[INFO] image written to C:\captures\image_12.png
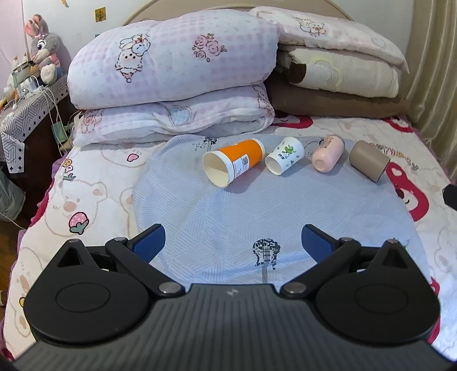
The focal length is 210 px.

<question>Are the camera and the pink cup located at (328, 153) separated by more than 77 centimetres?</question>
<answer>no</answer>
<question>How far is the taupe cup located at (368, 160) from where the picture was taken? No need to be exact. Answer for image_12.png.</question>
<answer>46 centimetres</answer>
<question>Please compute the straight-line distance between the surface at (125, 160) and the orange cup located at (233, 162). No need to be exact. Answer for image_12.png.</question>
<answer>35 centimetres</answer>
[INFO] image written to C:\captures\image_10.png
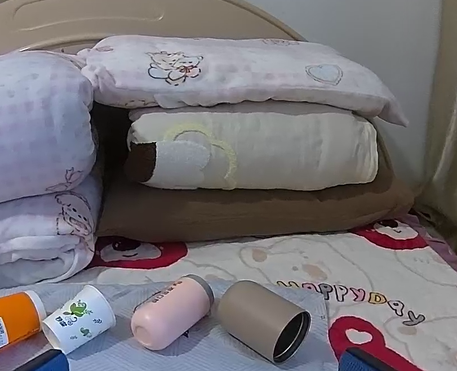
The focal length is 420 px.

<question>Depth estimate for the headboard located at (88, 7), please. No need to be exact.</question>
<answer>99 centimetres</answer>
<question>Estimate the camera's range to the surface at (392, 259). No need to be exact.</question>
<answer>77 centimetres</answer>
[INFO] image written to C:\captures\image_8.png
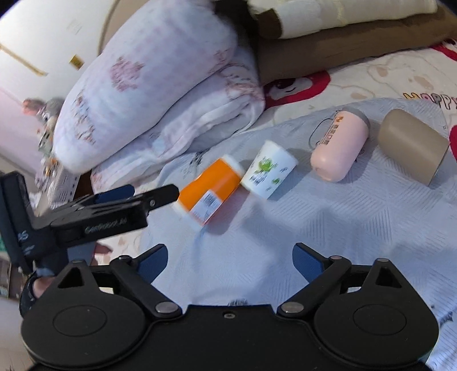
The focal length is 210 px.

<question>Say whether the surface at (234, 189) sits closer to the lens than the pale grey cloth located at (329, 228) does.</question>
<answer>no</answer>
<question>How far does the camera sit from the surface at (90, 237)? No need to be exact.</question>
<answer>14 centimetres</answer>
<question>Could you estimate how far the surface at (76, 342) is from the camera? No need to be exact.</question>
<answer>3 centimetres</answer>
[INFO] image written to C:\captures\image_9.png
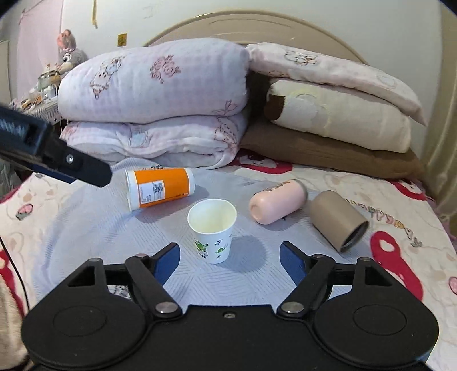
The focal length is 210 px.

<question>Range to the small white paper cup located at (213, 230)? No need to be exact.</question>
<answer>28 centimetres</answer>
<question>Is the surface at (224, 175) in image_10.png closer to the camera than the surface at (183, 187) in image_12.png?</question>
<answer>no</answer>
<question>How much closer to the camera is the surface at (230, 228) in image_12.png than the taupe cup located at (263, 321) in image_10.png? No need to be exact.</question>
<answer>8 centimetres</answer>
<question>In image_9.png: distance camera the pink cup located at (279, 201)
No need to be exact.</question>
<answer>37 centimetres</answer>
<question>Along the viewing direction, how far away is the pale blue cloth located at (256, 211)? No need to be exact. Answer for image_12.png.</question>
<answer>43 centimetres</answer>
